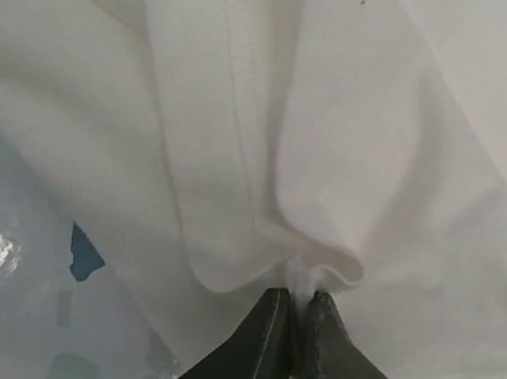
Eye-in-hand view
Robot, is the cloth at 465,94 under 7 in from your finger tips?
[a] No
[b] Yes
[b] Yes

